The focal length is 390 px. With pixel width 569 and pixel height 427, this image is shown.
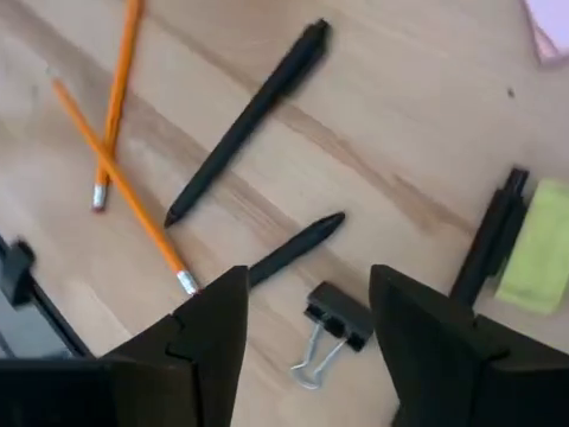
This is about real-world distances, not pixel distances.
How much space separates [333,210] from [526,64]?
9.6 centimetres

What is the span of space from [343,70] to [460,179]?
72 mm

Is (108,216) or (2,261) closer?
(108,216)

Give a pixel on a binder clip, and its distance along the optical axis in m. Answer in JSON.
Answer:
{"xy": [327, 332], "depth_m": 0.194}

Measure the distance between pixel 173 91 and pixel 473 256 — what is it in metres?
0.181

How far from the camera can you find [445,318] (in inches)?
2.85

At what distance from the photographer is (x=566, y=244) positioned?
14.3 cm

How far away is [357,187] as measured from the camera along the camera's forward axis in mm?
181

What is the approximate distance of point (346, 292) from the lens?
0.187m

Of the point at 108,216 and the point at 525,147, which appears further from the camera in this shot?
the point at 108,216

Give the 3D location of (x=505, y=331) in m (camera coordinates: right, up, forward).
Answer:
(0.039, -0.021, 0.068)

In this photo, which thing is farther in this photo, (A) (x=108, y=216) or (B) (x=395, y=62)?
(A) (x=108, y=216)

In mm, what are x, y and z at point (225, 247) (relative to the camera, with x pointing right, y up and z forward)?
(-34, -19, 217)

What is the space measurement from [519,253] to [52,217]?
0.995 feet

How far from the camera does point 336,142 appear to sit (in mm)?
183

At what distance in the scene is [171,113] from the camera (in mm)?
227

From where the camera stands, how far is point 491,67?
0.501ft

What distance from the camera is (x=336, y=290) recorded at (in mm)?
188
